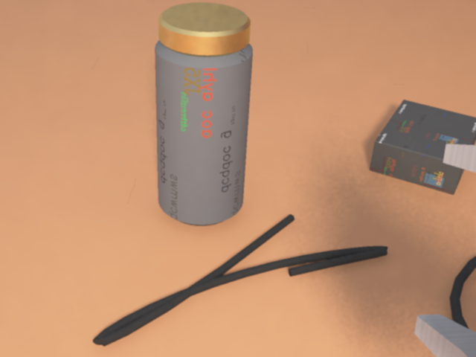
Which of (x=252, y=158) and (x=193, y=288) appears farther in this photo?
(x=252, y=158)

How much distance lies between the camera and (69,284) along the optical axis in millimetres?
394

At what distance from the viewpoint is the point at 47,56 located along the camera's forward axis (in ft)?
2.203

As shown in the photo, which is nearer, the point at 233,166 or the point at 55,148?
the point at 233,166

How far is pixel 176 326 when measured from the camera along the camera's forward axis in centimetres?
37.0

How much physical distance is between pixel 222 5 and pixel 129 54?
0.296 m

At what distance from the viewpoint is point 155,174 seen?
0.499 metres

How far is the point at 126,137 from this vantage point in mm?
543

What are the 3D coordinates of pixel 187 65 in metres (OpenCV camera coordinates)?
(-0.029, -0.065, 0.379)

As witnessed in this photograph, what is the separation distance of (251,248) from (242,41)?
132 millimetres

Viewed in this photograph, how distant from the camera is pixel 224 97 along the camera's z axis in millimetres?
392

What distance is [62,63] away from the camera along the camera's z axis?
66.0 centimetres

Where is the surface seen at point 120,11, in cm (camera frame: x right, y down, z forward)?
(-14.2, -20.2, 79.4)

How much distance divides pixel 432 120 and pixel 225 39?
9.19 inches

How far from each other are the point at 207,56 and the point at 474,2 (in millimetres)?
637

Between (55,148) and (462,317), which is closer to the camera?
(462,317)

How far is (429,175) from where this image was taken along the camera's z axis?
1.626ft
